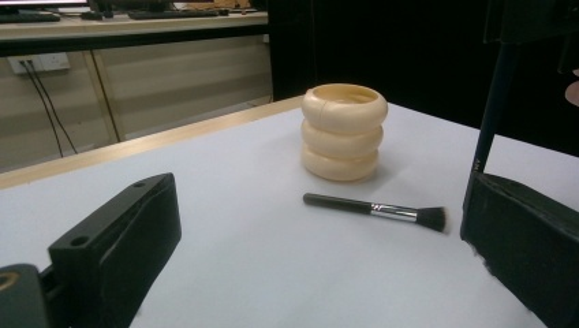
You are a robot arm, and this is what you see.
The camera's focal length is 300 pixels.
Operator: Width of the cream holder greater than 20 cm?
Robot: No.
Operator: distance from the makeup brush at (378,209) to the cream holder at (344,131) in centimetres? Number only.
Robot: 9.2
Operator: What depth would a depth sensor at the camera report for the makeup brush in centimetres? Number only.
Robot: 31.1
